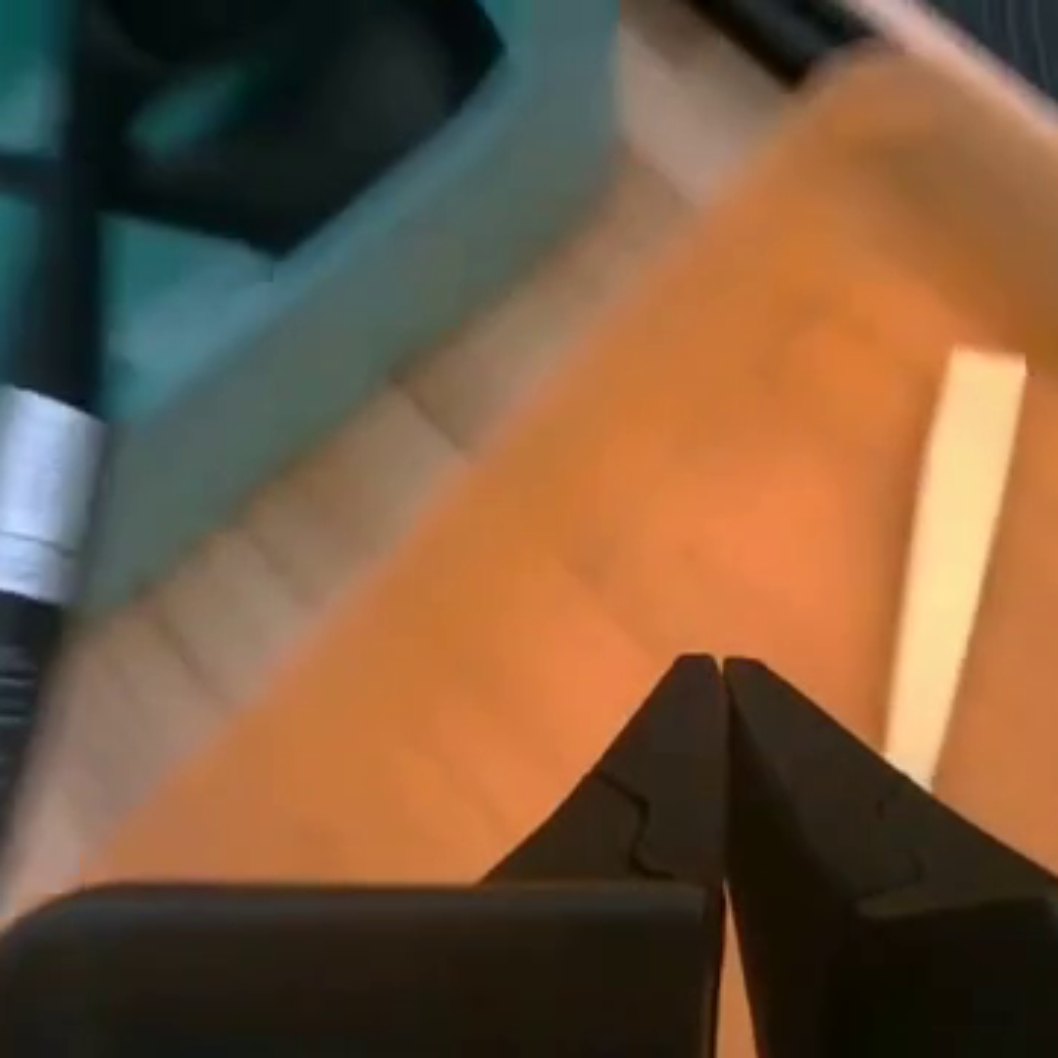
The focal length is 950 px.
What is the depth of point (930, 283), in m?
0.235
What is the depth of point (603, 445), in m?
0.241
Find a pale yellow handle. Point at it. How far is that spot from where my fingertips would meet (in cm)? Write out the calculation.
Where the fingertips would meet: at (732, 696), depth: about 10.9 cm
Pale yellow handle: at (953, 553), depth: about 21.6 cm
Ahead = object depth - fingertip depth = 21.6 - 10.9 = 10.7 cm
Right of the fingertips: about 6.1 cm
Down from the fingertips: about -1.4 cm
Total distance = sqrt(ahead^2 + right^2 + down^2) = sqrt(10.7^2 + 6.1^2 + (-1.4)^2) = 12.4 cm
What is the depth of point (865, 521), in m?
0.230
